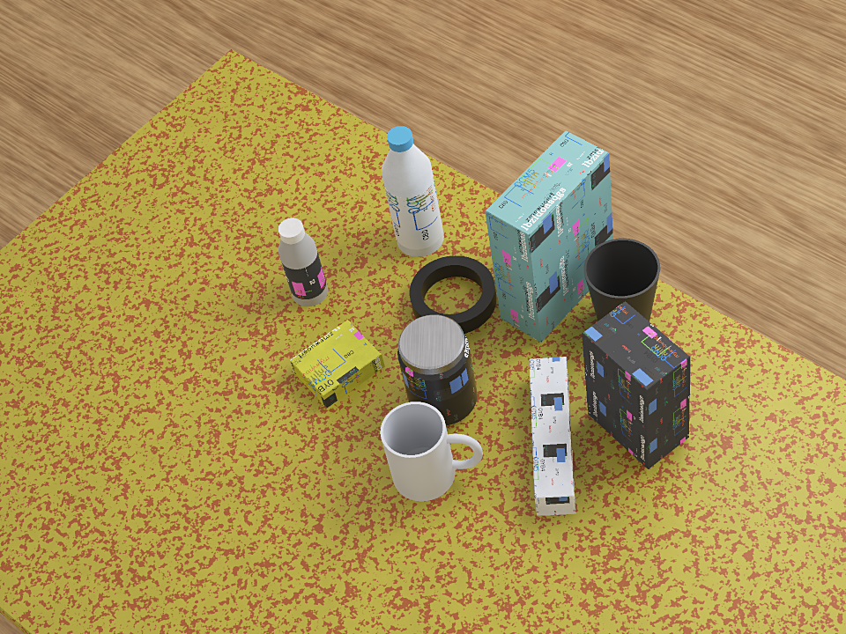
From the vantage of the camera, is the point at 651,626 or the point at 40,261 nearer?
the point at 651,626

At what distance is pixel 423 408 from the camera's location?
1736 mm

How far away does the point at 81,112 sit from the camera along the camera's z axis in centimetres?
323.2

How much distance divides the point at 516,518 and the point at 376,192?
20.77 inches

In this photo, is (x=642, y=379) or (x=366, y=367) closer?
(x=642, y=379)

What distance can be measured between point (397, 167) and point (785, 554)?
633 millimetres

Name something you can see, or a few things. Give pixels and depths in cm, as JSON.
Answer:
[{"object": "bottle", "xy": [411, 195], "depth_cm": 188.6}]

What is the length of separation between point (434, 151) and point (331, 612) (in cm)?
149.2

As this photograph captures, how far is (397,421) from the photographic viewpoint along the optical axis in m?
1.748

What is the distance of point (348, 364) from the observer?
6.099 ft

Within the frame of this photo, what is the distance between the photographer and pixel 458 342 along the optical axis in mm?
1744

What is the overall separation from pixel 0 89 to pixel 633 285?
1889mm

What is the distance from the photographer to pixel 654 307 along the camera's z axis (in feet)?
6.190

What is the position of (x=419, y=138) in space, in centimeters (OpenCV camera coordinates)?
(-0.8, -35.1, 306.6)

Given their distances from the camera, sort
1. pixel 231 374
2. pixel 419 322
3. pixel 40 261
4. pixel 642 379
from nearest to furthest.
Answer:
pixel 642 379, pixel 419 322, pixel 231 374, pixel 40 261

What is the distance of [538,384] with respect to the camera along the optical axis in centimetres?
179.2

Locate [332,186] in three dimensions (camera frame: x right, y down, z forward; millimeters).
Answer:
(-120, -174, 2071)

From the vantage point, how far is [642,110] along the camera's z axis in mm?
3035
